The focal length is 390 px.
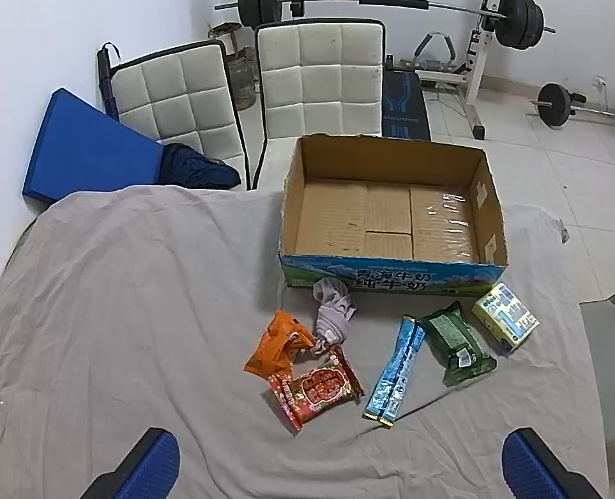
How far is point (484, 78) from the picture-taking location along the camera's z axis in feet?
7.220

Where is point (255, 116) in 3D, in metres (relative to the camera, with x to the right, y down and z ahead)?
(-0.291, -0.740, 2.069)

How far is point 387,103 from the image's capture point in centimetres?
182.7

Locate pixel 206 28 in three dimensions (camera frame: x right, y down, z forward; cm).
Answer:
(-56.7, -123.0, 185.8)

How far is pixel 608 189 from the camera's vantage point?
1.724 m

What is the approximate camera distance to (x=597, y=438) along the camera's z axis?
43.5 cm

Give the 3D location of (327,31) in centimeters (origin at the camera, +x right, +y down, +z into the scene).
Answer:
(4.5, -67.3, 106.8)

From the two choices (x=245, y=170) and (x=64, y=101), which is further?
(x=245, y=170)

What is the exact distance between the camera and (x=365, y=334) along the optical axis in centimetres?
56.9

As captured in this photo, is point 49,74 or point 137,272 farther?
point 49,74

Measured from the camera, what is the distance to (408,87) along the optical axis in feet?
6.259

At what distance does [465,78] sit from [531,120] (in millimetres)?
491

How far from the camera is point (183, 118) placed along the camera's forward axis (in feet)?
3.852

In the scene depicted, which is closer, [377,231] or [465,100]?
[377,231]

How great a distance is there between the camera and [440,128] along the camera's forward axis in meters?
1.999

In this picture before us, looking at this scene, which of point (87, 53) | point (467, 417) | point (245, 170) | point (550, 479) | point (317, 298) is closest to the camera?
point (550, 479)

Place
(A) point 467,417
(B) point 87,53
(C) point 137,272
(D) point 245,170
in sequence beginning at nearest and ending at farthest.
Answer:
(A) point 467,417 < (C) point 137,272 < (B) point 87,53 < (D) point 245,170

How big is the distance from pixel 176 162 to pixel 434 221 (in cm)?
82.4

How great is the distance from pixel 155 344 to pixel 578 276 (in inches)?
64.12

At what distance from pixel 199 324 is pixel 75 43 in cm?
90.6

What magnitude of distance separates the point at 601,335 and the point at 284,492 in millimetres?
918

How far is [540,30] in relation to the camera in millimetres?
1460

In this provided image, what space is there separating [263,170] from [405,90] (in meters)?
1.089
